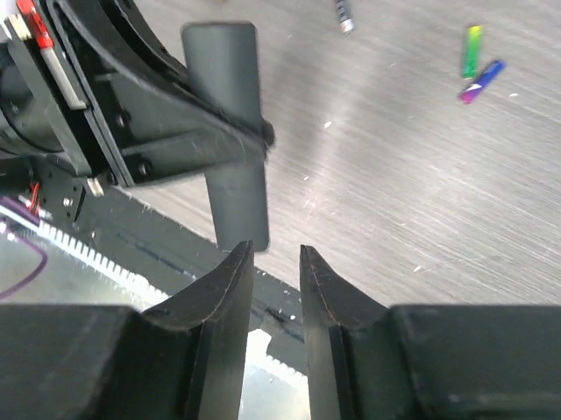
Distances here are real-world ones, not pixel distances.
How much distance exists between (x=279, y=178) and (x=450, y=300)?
0.768 feet

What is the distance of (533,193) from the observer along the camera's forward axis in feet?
1.082

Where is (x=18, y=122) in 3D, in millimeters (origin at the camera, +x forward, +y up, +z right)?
(185, 48, -144)

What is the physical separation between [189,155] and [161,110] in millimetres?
29

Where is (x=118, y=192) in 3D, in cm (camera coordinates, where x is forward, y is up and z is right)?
(43.9, 2.3, -20.9)

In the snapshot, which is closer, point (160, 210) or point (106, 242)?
point (160, 210)

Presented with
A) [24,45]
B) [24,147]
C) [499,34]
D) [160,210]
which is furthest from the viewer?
[160,210]

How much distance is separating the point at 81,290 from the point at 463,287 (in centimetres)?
51.0

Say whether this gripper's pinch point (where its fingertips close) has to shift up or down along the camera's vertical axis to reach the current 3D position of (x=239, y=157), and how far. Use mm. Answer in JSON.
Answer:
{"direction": "up", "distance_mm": 48}

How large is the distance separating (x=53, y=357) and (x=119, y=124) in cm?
17.7

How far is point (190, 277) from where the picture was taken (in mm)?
449

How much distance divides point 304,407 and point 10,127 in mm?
459

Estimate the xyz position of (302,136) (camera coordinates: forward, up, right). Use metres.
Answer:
(0.367, 0.078, 0.022)

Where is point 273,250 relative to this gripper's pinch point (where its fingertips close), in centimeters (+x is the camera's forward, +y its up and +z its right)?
(26.3, -3.1, -0.8)

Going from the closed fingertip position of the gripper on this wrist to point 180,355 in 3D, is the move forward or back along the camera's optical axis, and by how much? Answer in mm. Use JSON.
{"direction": "back", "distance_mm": 99}

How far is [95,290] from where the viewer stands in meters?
0.493

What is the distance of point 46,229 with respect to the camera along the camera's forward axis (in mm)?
483

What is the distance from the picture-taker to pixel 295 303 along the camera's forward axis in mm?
425

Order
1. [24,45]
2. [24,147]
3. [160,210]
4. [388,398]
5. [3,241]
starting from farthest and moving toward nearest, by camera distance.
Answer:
1. [3,241]
2. [160,210]
3. [24,147]
4. [24,45]
5. [388,398]

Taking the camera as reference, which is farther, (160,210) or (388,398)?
(160,210)

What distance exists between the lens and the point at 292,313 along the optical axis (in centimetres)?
43.0

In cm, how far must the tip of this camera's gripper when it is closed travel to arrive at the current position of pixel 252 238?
8.7

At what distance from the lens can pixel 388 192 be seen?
14.25 inches

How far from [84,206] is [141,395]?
48.5 cm

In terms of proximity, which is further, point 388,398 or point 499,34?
point 499,34

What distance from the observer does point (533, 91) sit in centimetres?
30.7

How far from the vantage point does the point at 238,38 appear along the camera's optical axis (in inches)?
6.54
